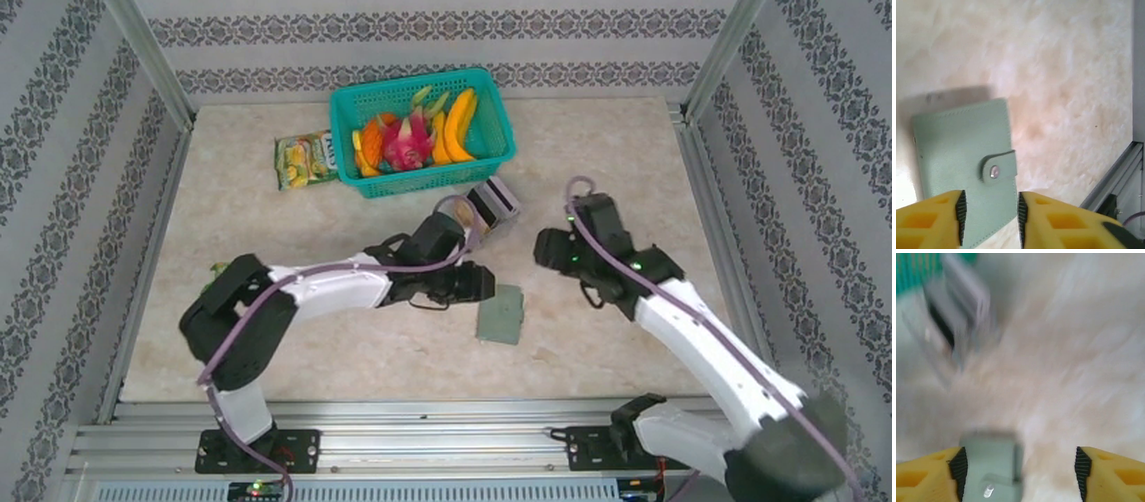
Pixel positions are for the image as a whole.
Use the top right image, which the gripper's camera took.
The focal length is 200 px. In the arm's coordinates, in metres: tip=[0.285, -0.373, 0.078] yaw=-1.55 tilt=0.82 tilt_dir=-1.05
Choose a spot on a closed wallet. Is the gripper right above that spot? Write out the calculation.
Closed wallet: at (964, 156)
Spot straight below the gripper: (936, 173)
Gap right in the picture ≈ 0.019 m
Gap up in the picture ≈ 0.009 m
Picture right, in the arm's axes = (cos(yaw), sin(yaw)) = (cos(-1.55), sin(-1.55)) = (0.021, -1.000)
Picture up, in the arm's axes = (-sin(yaw), cos(yaw)) = (1.000, 0.021)
Move = gap right × picture right + gap up × picture up = 0.019 × (0.021, -1.000) + 0.009 × (1.000, 0.021) = (0.009, -0.019) m
New position = tip + move = (0.285, -0.373) + (0.009, -0.019) = (0.294, -0.392) m
Distance to move = √(0.009² + (-0.019)²) = 0.021 m
Lined up (within 0.02 m)? 0.021 ≥ 0.02, so no
